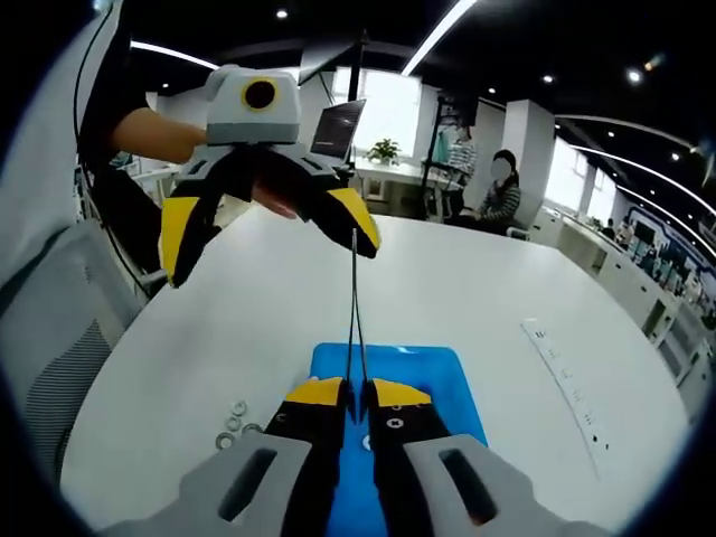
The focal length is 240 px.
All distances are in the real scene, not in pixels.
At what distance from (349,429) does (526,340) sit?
0.918 ft

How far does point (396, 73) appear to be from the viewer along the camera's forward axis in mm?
3055

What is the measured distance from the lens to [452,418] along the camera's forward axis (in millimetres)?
155

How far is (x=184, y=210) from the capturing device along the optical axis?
0.280 ft

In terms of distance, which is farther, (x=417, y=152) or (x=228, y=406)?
(x=417, y=152)

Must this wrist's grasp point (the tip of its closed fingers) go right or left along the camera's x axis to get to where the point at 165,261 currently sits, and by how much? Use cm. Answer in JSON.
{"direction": "left", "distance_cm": 8.3}

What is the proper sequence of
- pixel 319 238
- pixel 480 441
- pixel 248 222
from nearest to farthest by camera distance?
pixel 480 441, pixel 319 238, pixel 248 222

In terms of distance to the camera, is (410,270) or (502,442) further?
(410,270)

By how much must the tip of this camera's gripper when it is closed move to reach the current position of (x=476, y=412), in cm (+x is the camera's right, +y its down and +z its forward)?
(8.0, 3.9, 0.8)

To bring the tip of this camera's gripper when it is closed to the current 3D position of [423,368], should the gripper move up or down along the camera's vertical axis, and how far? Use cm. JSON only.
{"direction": "down", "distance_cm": 2.5}

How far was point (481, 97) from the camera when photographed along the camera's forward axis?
316.1 cm

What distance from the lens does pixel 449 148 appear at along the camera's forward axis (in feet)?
4.94

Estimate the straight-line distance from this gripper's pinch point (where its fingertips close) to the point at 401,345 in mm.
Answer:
142

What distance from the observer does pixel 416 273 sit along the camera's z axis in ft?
1.33

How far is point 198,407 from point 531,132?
456.4 cm

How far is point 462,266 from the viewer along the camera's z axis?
0.46m

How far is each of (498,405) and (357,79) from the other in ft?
3.31

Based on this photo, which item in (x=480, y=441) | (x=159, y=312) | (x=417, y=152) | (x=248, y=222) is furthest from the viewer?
(x=417, y=152)

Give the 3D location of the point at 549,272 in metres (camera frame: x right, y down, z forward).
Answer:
(0.543, -0.002, 0.514)

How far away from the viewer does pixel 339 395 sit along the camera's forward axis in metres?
0.09

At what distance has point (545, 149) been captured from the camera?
2705 millimetres

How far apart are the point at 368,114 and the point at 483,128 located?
219.1 cm

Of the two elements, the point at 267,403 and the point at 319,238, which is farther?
the point at 319,238

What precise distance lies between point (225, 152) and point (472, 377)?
1.011ft

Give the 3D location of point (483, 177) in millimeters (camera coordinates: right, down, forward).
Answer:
(2371, -1827, 3797)

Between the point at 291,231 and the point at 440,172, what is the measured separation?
1.85 metres

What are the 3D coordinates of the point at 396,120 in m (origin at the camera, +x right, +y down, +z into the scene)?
(0.655, -2.703, 3.517)
